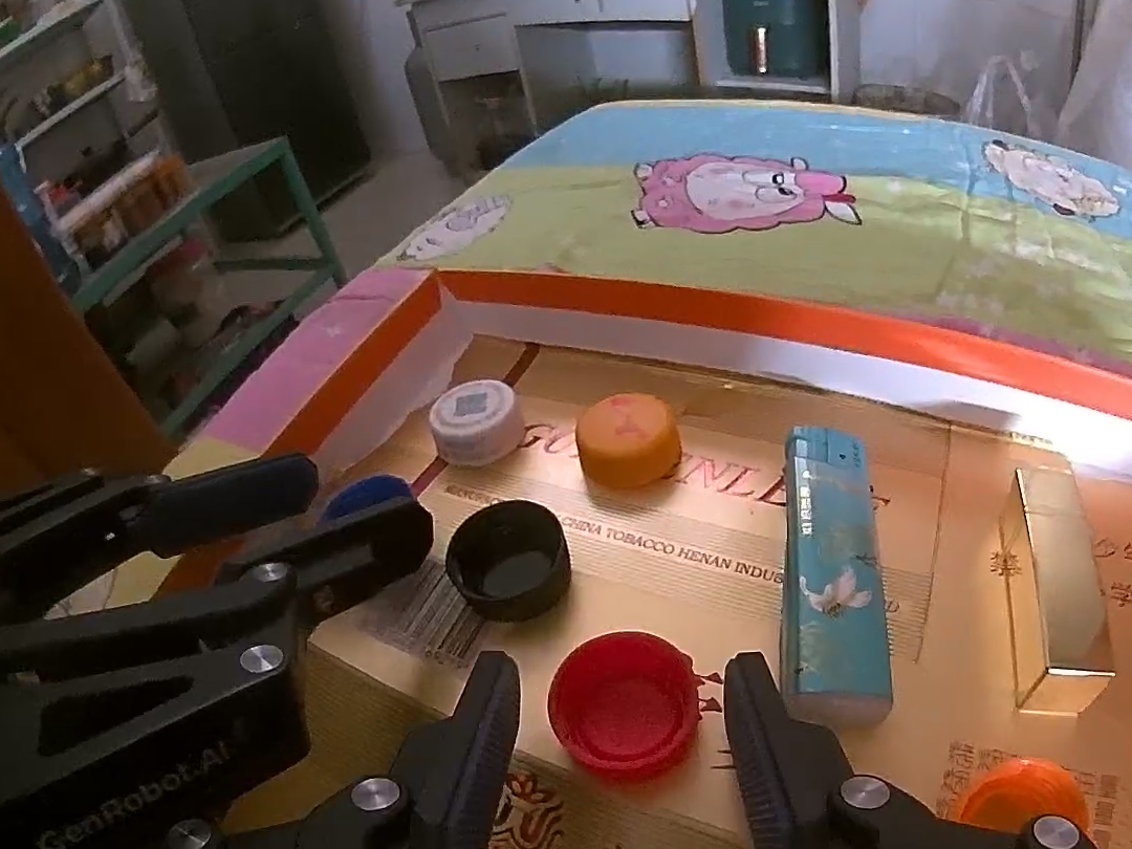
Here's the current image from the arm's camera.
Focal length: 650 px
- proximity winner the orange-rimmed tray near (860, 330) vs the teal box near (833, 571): the teal box
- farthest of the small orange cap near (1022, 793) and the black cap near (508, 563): the black cap
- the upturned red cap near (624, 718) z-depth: 13.2 cm
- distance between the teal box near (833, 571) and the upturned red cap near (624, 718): 5.6 cm
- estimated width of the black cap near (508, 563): 3.1 cm
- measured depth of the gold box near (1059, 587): 11.9 cm
